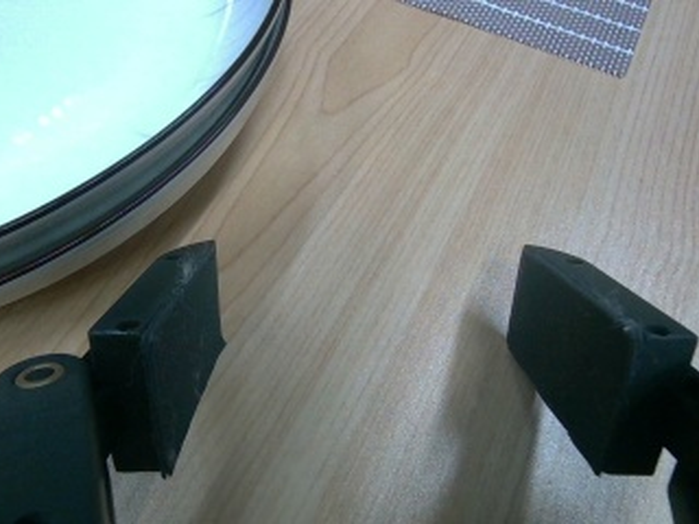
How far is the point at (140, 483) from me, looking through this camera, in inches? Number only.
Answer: 3.4
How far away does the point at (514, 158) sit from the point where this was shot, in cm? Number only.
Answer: 13.3
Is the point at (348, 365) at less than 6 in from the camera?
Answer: yes
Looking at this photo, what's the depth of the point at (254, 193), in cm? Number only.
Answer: 12.3
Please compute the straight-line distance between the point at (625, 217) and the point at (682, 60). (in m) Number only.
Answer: 0.071
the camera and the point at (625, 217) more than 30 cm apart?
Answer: no
